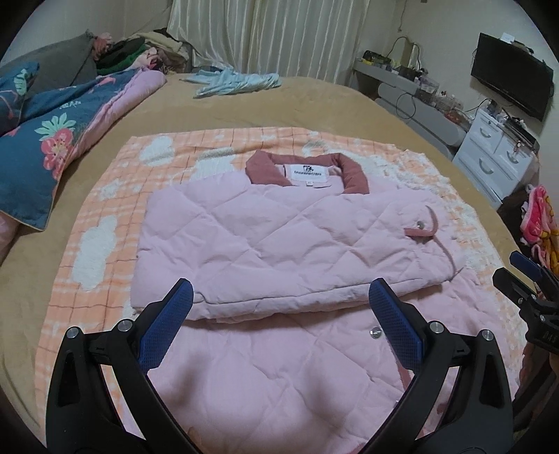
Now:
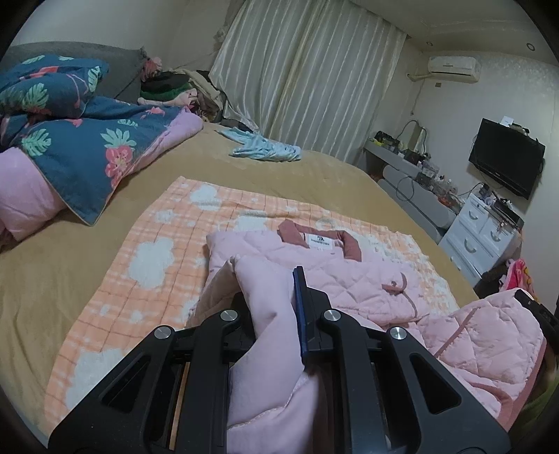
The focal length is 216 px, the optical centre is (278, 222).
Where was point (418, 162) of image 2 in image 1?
[415, 78]
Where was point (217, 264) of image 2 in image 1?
[143, 244]
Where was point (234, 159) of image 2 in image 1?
[199, 100]
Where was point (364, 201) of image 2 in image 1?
[361, 119]
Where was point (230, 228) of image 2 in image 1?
[185, 180]
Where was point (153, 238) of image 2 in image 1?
[96, 222]
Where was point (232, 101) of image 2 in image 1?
[199, 48]
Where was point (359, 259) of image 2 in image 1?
[366, 191]
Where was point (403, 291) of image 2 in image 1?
[433, 235]
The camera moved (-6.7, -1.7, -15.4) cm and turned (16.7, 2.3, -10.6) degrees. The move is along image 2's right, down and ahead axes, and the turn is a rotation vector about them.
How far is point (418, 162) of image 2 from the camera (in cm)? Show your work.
In image 1: (415, 78)
Lens distortion: too large to triangulate
Depth by eye ≈ 211.9 cm
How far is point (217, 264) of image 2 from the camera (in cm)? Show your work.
In image 1: (143, 244)
Lens distortion: too large to triangulate
Depth by eye ≈ 35.2 cm
